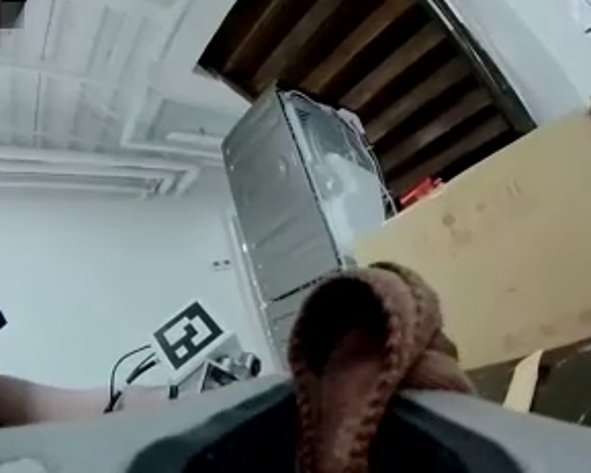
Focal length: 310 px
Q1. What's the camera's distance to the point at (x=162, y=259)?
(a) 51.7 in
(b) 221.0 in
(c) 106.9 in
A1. c

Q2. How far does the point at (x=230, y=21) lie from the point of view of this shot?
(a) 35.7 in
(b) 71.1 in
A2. b

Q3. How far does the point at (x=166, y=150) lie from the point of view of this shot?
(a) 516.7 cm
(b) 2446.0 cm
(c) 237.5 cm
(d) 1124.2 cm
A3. c

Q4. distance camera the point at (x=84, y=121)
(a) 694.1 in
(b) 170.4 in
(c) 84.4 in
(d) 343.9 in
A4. c

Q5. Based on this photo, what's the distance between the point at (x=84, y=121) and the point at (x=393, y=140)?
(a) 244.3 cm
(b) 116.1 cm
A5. a

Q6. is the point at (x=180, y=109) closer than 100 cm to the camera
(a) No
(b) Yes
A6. a

